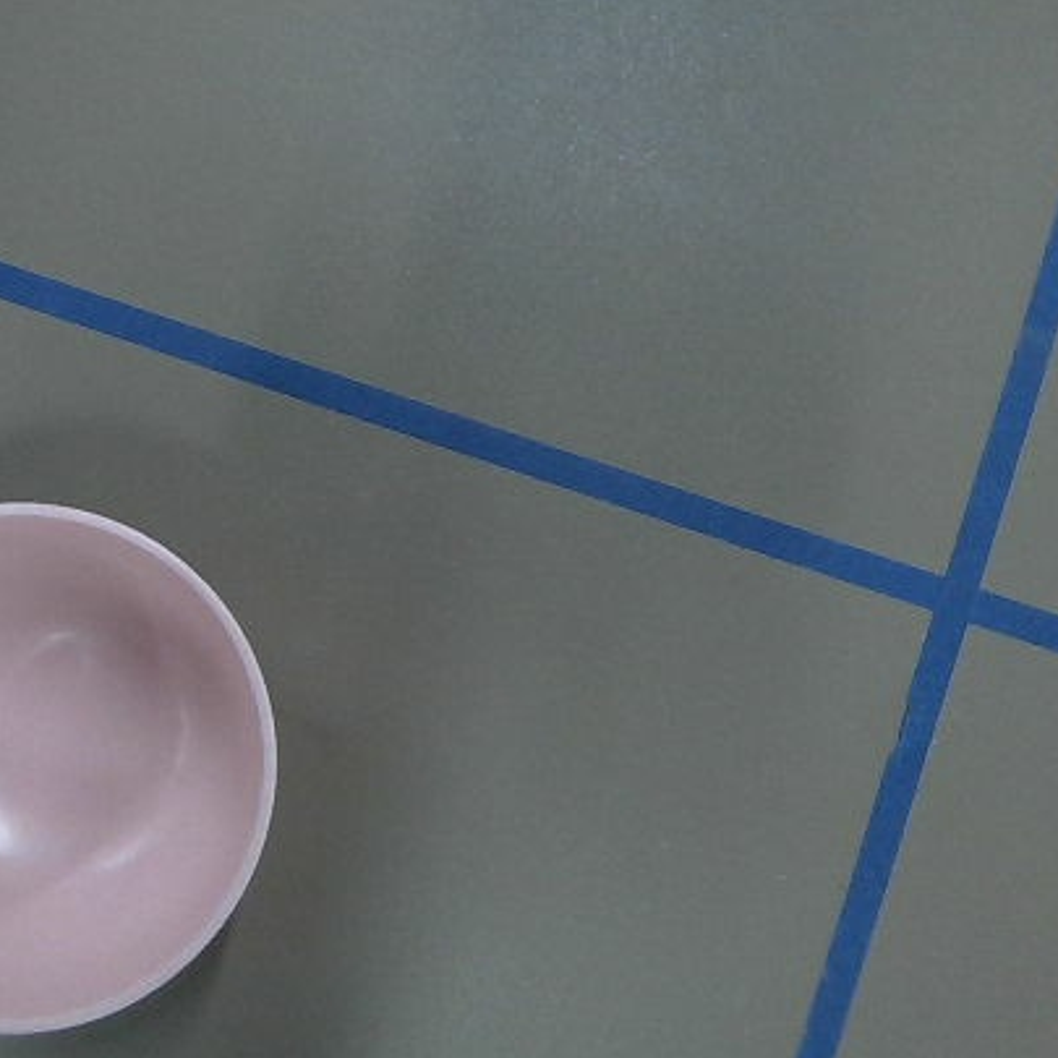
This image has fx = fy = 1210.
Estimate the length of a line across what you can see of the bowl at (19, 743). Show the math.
Real span: about 11.9 cm
Edge pixels: (13, 505), (13, 1033)
Span in the image = 1033 - 505 = 528 px
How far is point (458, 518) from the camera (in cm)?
34.2
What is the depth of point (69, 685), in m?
0.33
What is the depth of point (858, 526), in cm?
34.2
